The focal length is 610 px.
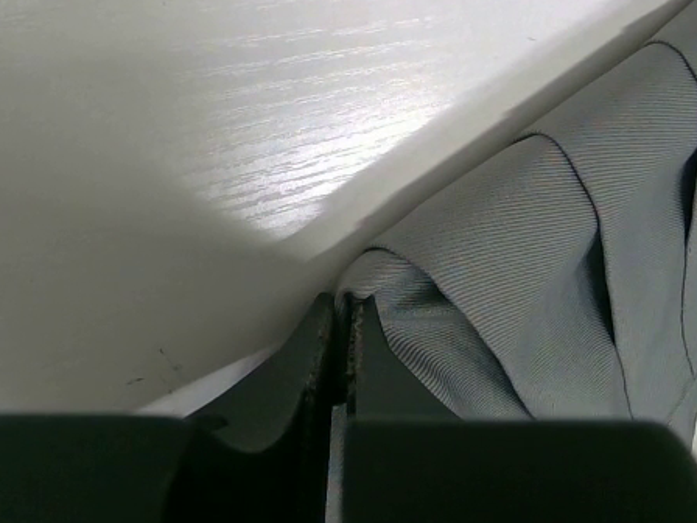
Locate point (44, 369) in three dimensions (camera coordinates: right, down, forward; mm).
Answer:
(-57, 20, 117)

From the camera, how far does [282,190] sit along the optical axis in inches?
5.16

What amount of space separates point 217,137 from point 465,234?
0.07 metres

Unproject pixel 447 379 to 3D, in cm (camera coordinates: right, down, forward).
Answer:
(2.7, 3.2, 16.7)

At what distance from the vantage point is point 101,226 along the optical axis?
111mm

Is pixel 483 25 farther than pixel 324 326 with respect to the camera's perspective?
Yes

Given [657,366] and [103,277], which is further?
[657,366]

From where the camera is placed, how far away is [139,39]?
3.97 inches

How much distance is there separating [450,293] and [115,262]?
3.06 inches

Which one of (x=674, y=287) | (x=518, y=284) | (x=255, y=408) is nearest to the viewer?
(x=255, y=408)

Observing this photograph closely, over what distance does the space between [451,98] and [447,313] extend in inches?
2.17

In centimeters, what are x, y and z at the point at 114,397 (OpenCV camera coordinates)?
(-4.8, 2.8, 12.9)

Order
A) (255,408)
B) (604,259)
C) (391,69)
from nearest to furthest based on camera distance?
(255,408) → (391,69) → (604,259)

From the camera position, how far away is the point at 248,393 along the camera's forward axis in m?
0.09

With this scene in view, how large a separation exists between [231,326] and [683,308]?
0.20 meters

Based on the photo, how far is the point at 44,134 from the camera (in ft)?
0.33

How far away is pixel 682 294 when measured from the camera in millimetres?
241

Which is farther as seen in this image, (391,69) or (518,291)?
(518,291)

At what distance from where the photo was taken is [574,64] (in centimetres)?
17.0

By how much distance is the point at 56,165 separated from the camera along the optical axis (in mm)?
102

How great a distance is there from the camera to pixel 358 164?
0.14 m
